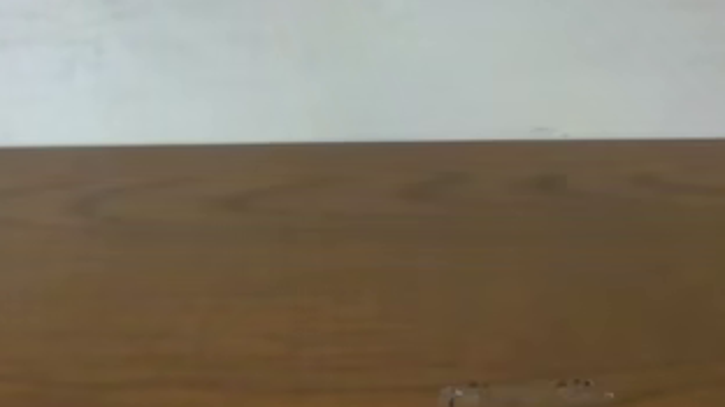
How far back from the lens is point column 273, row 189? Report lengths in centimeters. 55.6
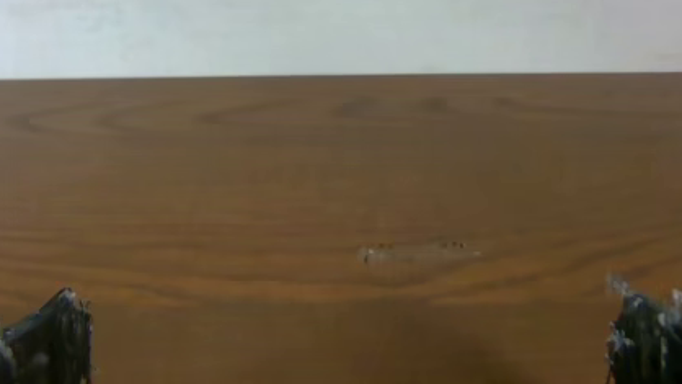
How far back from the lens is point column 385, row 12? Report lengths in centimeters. 57.0
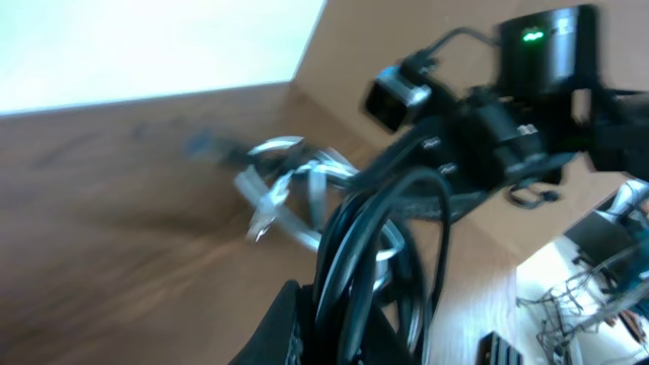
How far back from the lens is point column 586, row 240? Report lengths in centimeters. 348.1
